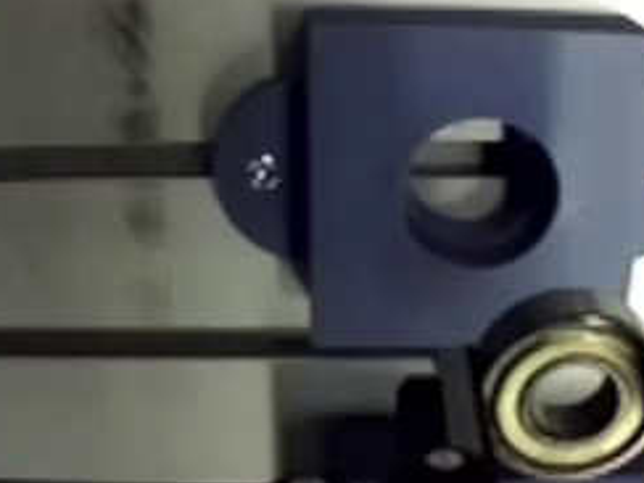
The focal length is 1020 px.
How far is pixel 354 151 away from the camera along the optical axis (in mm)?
217

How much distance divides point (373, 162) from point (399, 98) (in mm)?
15

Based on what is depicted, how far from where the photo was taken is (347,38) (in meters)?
0.208

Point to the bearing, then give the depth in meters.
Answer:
[568,397], 0.185 meters

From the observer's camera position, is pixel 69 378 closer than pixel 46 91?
No

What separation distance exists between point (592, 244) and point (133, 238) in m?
0.111

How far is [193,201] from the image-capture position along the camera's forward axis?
0.810ft

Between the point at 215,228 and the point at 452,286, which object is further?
the point at 215,228

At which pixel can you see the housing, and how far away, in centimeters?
(360, 135), 21.6 centimeters

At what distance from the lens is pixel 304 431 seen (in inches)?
10.72

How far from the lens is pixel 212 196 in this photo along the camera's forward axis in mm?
246

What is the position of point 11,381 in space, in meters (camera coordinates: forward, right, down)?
(0.267, -0.085, 0.038)

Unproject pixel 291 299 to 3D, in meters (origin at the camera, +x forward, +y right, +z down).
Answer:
(0.257, -0.008, 0.015)

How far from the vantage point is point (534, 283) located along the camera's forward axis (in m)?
0.227

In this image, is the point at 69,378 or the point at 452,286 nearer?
the point at 452,286

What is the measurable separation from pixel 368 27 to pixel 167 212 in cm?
7.2

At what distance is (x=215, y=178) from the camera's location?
23.4 cm

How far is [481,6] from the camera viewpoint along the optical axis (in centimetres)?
22.7

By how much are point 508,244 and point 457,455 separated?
103 mm
